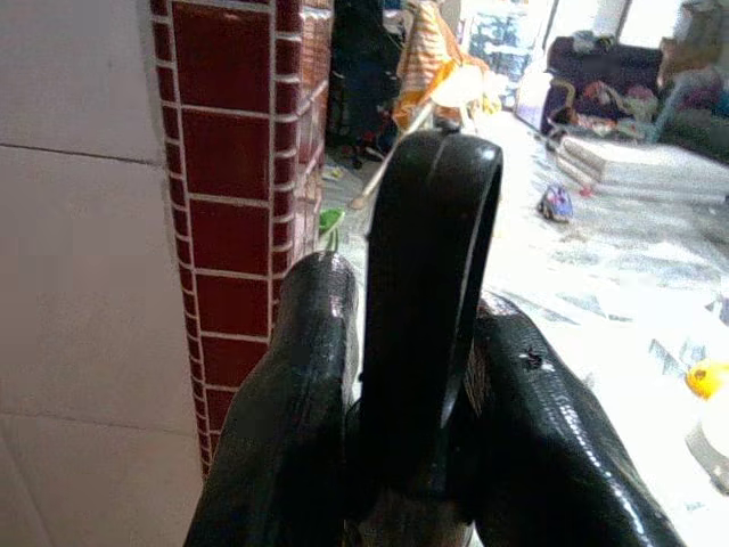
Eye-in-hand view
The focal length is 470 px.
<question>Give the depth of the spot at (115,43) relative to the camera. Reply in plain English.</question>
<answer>Seen from the camera, the spot at (115,43) lies at a depth of 0.218 metres.</answer>
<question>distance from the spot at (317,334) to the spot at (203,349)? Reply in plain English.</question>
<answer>The Euclidean distance from the spot at (317,334) to the spot at (203,349) measures 0.272 metres.</answer>
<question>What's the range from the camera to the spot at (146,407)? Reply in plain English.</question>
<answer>Relative to the camera, the spot at (146,407) sits at a depth of 0.361 metres.</answer>
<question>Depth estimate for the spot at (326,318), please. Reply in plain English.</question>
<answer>From the viewpoint of this photo, the spot at (326,318) is 0.072 metres away.</answer>
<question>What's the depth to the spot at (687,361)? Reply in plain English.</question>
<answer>Measured from the camera, the spot at (687,361) is 1.357 metres away.</answer>
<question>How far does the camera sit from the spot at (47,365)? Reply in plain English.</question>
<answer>Measured from the camera, the spot at (47,365) is 0.342 metres away.</answer>
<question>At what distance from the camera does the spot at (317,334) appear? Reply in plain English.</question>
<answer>The distance between the lens and the spot at (317,334) is 0.069 metres.</answer>
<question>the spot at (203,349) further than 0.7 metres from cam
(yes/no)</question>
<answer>no</answer>
